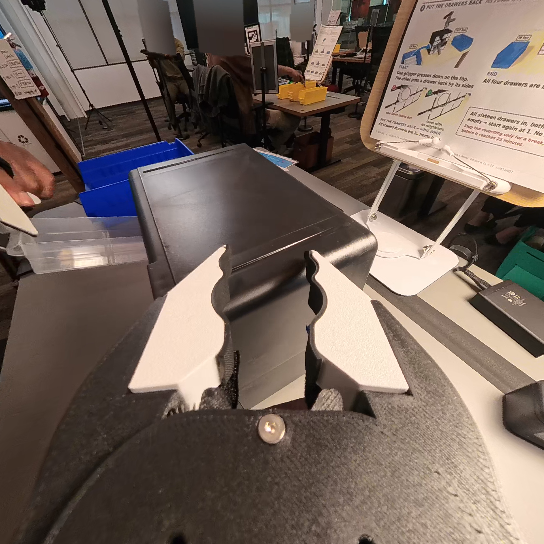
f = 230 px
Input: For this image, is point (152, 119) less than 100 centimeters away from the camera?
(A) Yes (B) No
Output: B
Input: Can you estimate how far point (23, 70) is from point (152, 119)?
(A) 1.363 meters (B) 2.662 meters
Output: A
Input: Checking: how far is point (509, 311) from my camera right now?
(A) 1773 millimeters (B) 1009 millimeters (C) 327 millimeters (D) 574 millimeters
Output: C
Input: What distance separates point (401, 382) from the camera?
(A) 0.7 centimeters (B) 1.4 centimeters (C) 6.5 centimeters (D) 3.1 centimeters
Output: C
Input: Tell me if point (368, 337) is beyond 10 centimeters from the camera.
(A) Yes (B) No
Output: B
